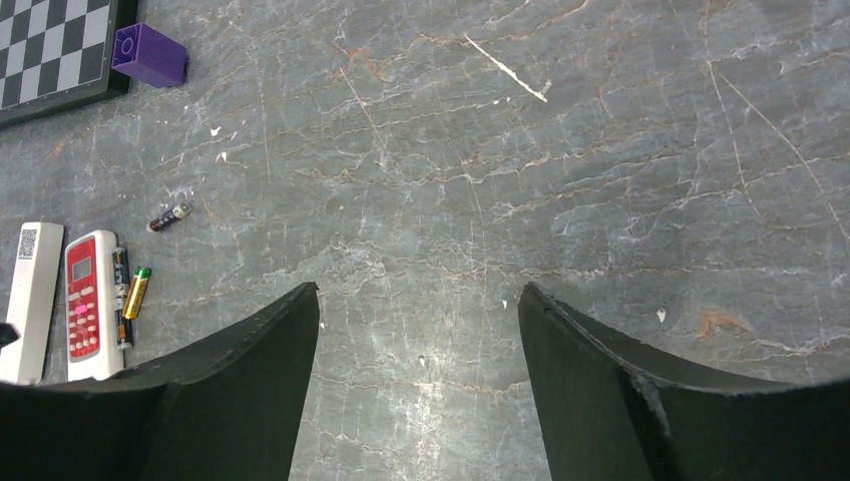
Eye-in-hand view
- How far forward, along the gripper's axis, is the brownish-gold battery located at (142, 273) from the tips of the jaws?
- approx. 11.8 cm
- Distance from the jaw tips to the dark battery located at (169, 217) along the approach axis?
- approx. 14.7 cm
- The brownish-gold battery located at (142, 273), left of the hand or right of it?
- left
